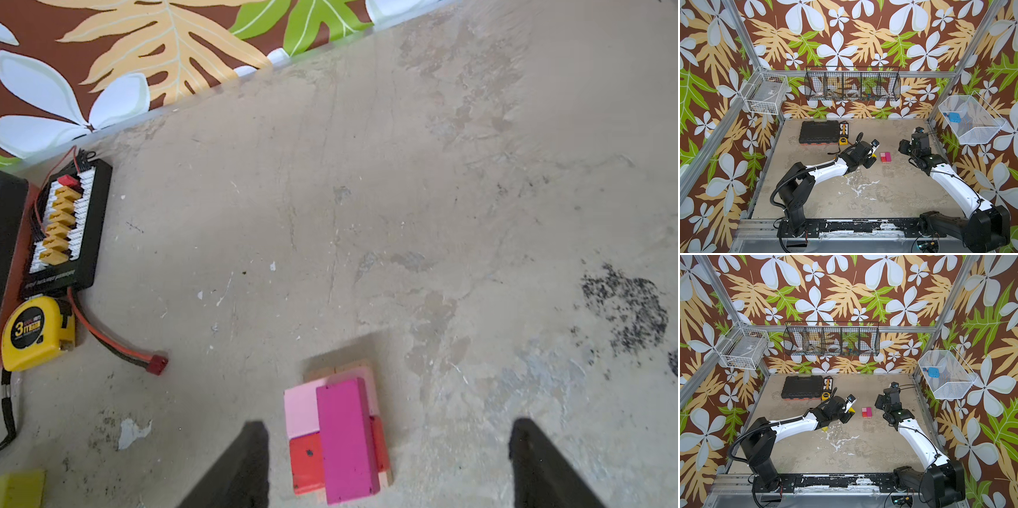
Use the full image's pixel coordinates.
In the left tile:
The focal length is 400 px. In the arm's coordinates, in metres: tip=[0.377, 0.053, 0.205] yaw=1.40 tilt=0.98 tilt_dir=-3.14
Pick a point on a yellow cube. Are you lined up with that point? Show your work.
Yellow cube: pixel (6, 499)
Where the gripper would land, going straight down: (456, 444)
Gap right in the picture ≈ -0.329 m
Gap up in the picture ≈ -0.031 m
Picture right, in the arm's axes = (cos(yaw), sin(yaw)) = (cos(1.40), sin(1.40)) = (0.170, 0.985)
Picture up, in the arm's axes = (-sin(yaw), cos(yaw)) = (-0.985, 0.170)
Move = gap right × picture right + gap up × picture up = -0.329 × (0.170, 0.985) + (-0.031) × (-0.985, 0.170) = (-0.025, -0.329) m
New position = tip + move = (0.377, 0.053) + (-0.025, -0.329) = (0.352, -0.276) m
Distance to move = √((-0.025)² + (-0.329)²) = 0.330 m
Lined up (within 0.02 m)? 0.330 ≥ 0.02, so no
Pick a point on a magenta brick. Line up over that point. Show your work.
Magenta brick: pixel (347, 440)
Where the gripper would land, going straight down: (456, 444)
Gap right in the picture ≈ -0.060 m
Gap up in the picture ≈ 0.002 m
Picture right, in the arm's axes = (cos(yaw), sin(yaw)) = (cos(1.40), sin(1.40)) = (0.170, 0.985)
Picture up, in the arm's axes = (-sin(yaw), cos(yaw)) = (-0.985, 0.170)
Move = gap right × picture right + gap up × picture up = -0.060 × (0.170, 0.985) + 0.002 × (-0.985, 0.170) = (-0.012, -0.059) m
New position = tip + move = (0.377, 0.053) + (-0.012, -0.059) = (0.365, -0.006) m
Distance to move = √((-0.012)² + (-0.059)²) = 0.060 m
Already lined up (within 0.02 m)? 0.060 ≥ 0.02, so no
